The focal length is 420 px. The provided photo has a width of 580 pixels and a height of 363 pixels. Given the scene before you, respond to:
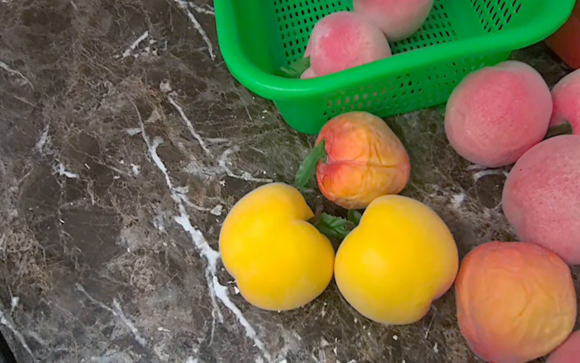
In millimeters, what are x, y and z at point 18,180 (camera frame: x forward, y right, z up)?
(417, -258, -2)

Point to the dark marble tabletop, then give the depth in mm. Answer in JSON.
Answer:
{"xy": [105, 187], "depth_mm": 399}

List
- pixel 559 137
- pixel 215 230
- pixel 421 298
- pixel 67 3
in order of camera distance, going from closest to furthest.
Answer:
1. pixel 421 298
2. pixel 559 137
3. pixel 215 230
4. pixel 67 3

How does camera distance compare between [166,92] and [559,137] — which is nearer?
[559,137]

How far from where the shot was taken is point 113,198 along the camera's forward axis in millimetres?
391

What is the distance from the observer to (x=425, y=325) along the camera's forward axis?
299mm

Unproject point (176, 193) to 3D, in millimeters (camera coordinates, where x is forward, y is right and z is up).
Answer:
(385, -101, -12)

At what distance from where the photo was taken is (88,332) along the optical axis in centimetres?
33.3

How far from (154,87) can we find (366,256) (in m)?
0.30

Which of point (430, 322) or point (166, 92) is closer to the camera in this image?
point (430, 322)

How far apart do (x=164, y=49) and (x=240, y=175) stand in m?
0.18

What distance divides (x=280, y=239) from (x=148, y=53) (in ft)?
0.97

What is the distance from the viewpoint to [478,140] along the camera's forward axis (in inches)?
12.39

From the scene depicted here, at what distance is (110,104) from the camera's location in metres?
0.45

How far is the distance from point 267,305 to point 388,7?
0.26 metres

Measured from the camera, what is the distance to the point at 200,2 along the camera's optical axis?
504mm

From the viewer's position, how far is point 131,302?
0.34 m

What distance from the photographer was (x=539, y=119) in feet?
0.98
